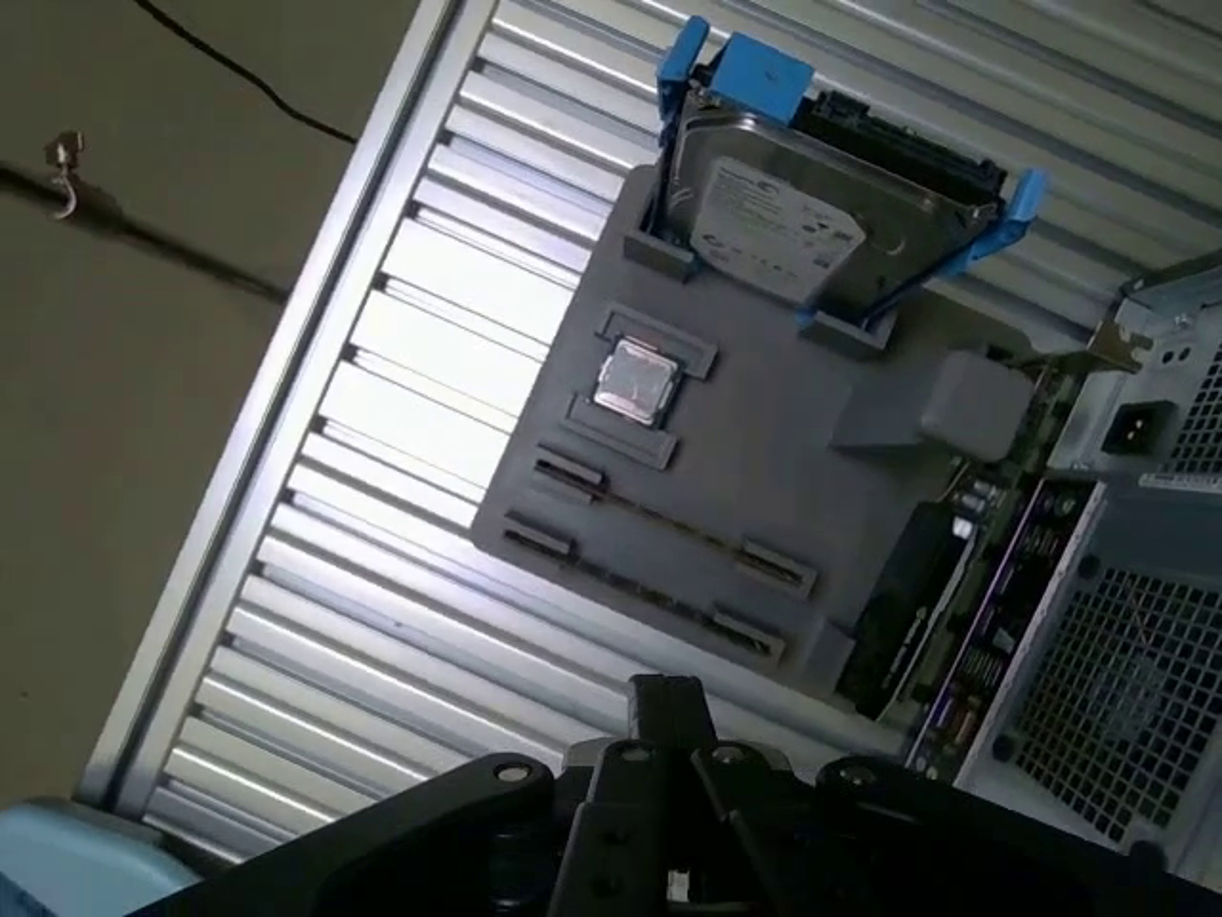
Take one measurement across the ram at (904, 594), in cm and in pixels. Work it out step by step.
Physical size ≈ 9.2 cm
Endpoints: (853, 701), (950, 502)
Apparent size = √((950 − 853)² + (701 − 502)²) = 221 px
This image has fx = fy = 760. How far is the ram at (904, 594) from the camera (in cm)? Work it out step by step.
Depth = focal length × physical size / apparent size = 760 × 9.2 / 221 = 31.6 cm
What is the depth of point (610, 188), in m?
0.375
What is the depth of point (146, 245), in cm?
115.1
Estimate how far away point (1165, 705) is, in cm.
24.4
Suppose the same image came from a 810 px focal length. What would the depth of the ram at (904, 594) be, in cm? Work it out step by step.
Depth = focal length × physical size / apparent size = 810 × 9.2 / 221 = 33.7 cm
